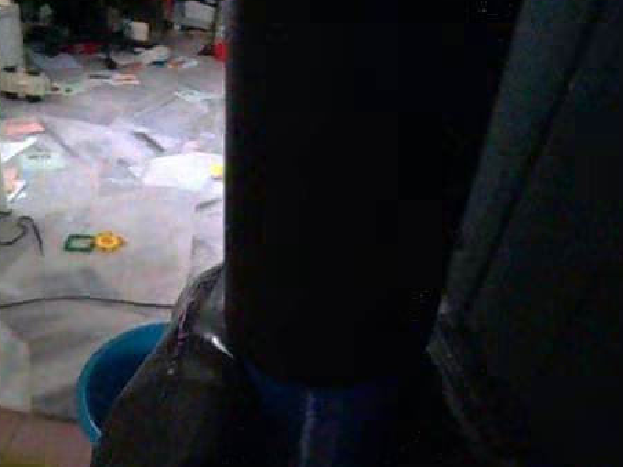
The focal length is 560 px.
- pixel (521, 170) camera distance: 691 mm
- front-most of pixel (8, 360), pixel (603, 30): pixel (603, 30)
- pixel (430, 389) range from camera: 68 mm
